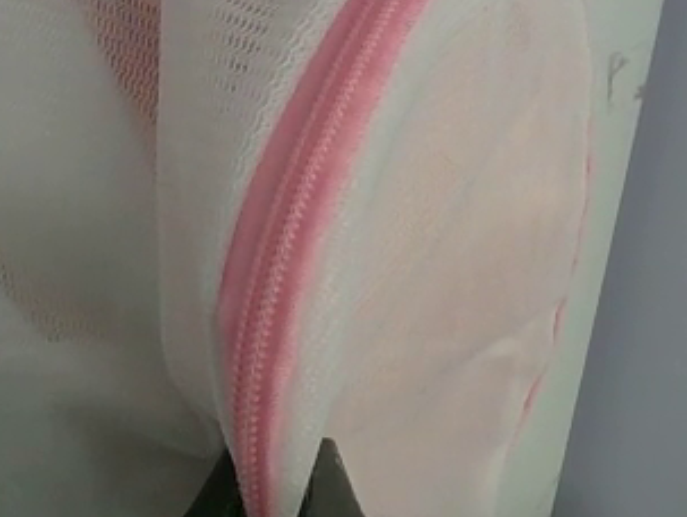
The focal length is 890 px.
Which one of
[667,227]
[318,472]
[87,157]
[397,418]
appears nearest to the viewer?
[318,472]

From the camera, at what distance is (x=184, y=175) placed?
0.115 meters

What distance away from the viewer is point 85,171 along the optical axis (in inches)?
5.79

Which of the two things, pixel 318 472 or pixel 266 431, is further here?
pixel 318 472

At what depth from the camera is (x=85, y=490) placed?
0.155 meters

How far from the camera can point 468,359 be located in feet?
0.660

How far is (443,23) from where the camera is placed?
0.133 metres

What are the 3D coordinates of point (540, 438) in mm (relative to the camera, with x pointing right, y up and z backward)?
(154, -141, -681)

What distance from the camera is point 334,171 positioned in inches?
4.11

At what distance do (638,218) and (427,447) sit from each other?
640mm

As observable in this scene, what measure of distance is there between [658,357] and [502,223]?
0.620 metres

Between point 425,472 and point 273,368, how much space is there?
0.342ft

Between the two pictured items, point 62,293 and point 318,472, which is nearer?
point 318,472

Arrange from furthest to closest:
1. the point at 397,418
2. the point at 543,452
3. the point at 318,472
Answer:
the point at 543,452, the point at 397,418, the point at 318,472

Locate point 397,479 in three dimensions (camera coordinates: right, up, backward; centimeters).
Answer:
(1.2, -4.8, -18.8)

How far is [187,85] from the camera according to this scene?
0.117 meters

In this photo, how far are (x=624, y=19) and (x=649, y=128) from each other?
148 millimetres

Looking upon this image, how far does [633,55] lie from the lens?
2.328ft

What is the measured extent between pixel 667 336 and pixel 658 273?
0.056 metres

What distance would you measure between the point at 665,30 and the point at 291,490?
2.584ft

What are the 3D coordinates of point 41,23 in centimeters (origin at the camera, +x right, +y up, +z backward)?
(-5.1, 3.9, -15.0)

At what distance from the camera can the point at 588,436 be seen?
2.549 ft
